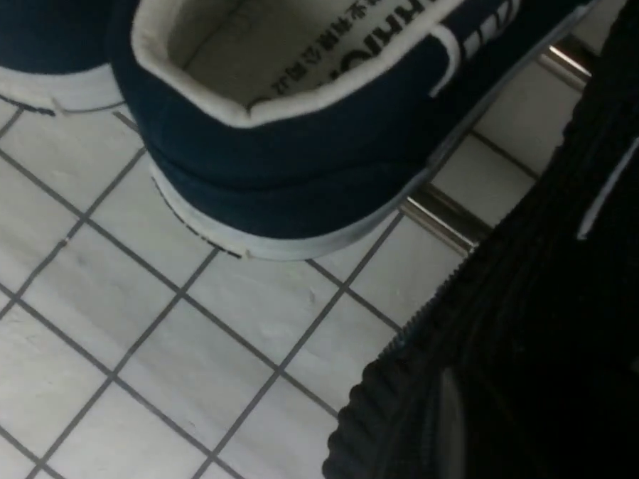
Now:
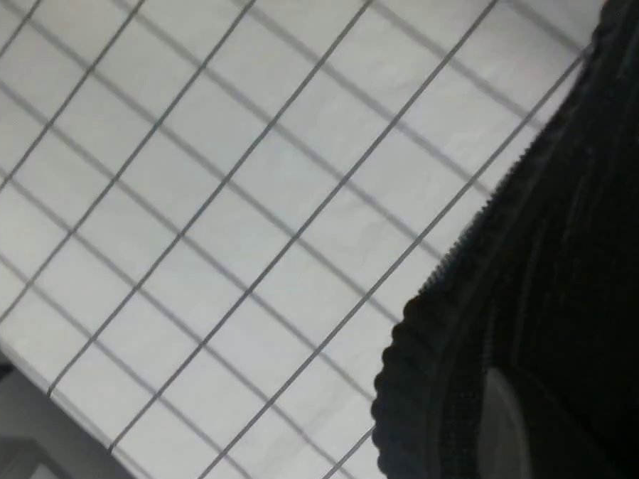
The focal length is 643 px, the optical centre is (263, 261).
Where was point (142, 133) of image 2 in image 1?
out of view
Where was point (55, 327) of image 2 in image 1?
out of view
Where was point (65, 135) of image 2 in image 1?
out of view
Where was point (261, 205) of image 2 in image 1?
out of view
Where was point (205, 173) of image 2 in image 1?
out of view
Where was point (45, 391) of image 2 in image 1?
out of view
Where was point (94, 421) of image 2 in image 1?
out of view
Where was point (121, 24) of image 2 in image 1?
out of view
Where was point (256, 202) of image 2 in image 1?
out of view
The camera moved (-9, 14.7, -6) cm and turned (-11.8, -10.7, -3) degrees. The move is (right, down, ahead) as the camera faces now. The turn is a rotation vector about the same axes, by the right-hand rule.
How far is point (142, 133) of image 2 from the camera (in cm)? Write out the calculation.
Same point in image 1: out of view, so can't triangulate
Depth by eye: about 33.6 cm
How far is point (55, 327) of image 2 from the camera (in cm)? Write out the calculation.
Same point in image 1: out of view, so can't triangulate
Depth by eye: about 35.5 cm
